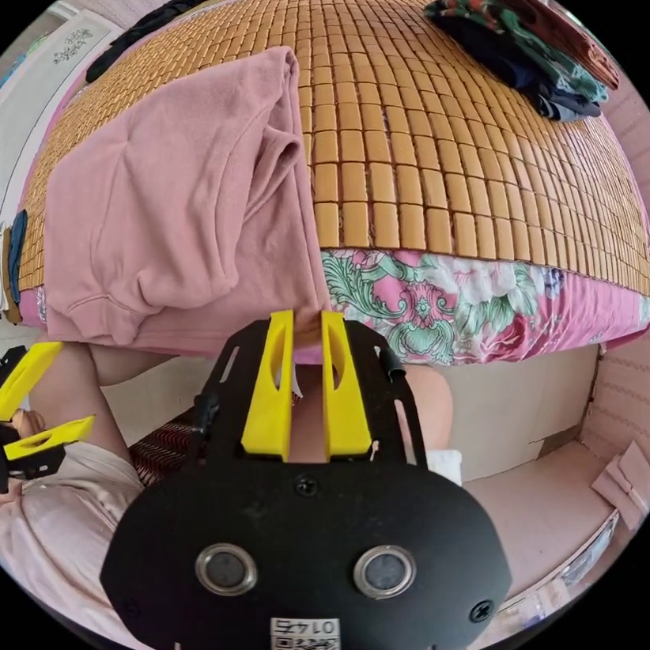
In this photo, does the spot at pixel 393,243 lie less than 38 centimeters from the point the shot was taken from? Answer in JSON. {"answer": true}
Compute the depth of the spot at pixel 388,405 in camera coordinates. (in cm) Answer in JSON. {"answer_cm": 7.2}
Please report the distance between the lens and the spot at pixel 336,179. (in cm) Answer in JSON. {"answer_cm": 15.1}
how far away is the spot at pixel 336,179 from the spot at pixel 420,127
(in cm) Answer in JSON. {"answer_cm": 10.3}
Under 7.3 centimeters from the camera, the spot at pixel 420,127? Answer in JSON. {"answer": false}
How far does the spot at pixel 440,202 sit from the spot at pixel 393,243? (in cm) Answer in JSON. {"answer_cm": 5.6}
